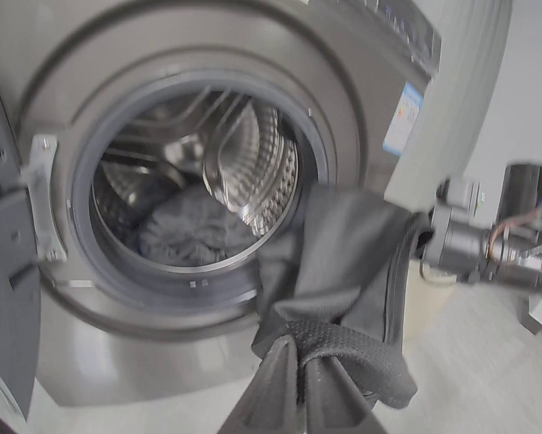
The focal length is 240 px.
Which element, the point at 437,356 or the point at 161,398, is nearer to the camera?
the point at 161,398

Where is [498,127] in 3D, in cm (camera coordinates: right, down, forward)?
(208.0, -83.2, 151.5)

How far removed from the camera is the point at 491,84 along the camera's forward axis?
4.669ft

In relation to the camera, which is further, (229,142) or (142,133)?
(229,142)

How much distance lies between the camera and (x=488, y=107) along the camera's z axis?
5.124ft

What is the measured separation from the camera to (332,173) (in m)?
0.33

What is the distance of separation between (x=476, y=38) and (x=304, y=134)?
2042 millimetres

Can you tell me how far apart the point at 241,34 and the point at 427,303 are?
87.9 cm

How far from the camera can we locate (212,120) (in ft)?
1.59

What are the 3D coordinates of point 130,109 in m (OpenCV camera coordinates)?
(-0.123, -0.092, 0.180)

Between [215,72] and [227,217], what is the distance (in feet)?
0.93

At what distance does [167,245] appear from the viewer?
0.41 m

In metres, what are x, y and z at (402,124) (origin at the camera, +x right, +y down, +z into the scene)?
(0.211, -0.151, 0.334)

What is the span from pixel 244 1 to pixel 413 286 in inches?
29.41

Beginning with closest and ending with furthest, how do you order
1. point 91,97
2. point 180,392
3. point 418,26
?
point 91,97
point 418,26
point 180,392

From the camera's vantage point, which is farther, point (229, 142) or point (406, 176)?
point (406, 176)

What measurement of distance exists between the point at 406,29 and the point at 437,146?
1.57 m

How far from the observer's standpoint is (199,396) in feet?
1.49

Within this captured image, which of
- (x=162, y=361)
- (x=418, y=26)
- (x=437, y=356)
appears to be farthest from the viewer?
(x=437, y=356)

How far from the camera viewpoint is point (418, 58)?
0.889 ft

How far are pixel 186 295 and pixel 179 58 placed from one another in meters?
0.30

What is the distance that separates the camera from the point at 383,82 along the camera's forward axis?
27.7 cm

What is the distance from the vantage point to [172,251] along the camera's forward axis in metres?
0.40
